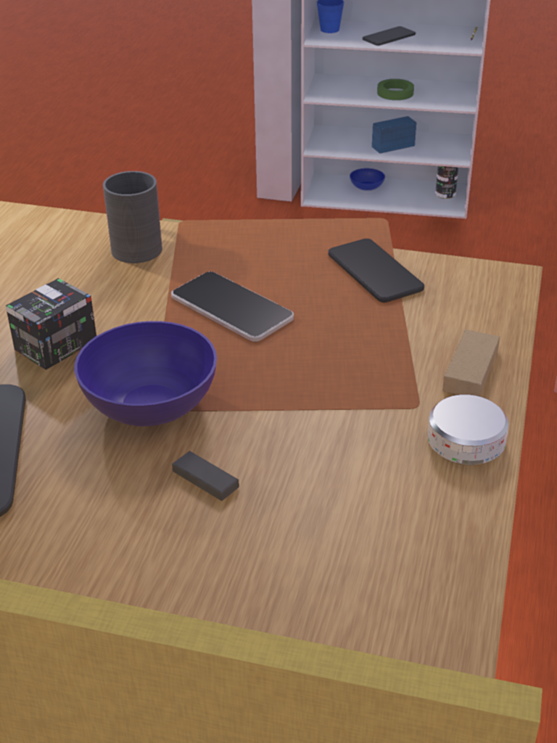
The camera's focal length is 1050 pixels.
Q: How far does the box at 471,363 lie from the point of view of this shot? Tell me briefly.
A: 1.23 m or so.
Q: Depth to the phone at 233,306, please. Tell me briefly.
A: Maybe 1.36 m.
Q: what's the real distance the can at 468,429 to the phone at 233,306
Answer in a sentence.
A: I get 0.38 m.
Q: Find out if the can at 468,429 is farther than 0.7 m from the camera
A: yes
